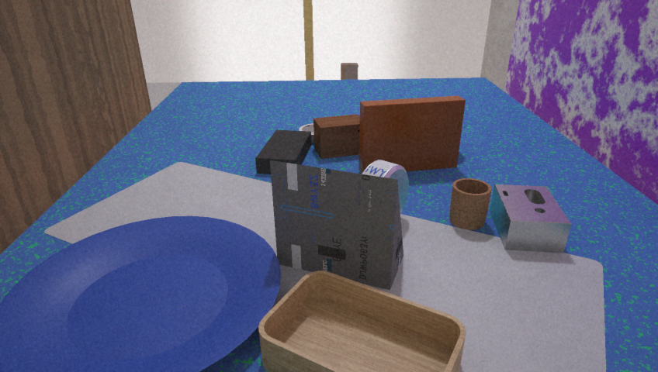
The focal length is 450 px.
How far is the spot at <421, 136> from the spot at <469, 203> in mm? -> 182
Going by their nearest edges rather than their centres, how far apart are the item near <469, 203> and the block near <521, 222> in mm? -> 11
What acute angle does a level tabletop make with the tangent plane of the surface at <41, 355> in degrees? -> 22
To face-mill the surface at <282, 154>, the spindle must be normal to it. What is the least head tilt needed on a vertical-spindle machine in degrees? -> 0
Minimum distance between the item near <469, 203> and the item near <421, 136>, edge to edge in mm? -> 136
